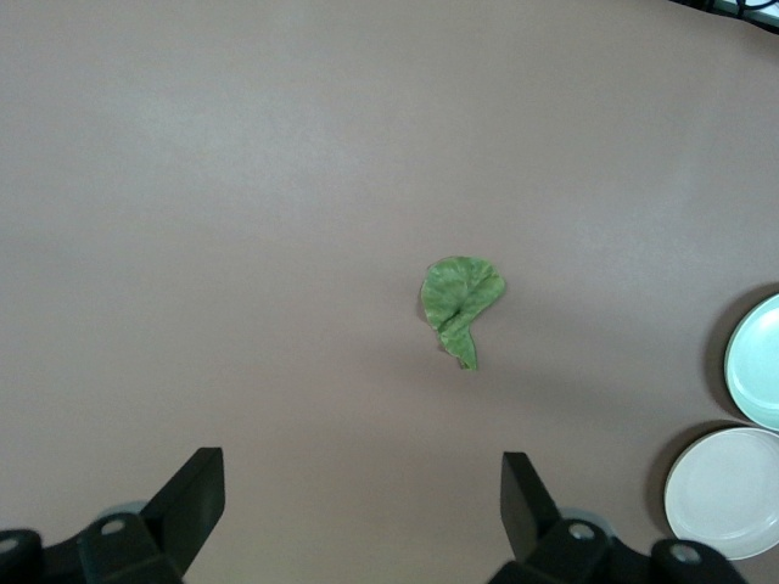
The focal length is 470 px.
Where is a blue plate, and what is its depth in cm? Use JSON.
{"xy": [752, 347], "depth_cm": 62.5}
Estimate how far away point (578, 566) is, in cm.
9.4
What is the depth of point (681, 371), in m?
0.638
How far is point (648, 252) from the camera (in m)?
0.611
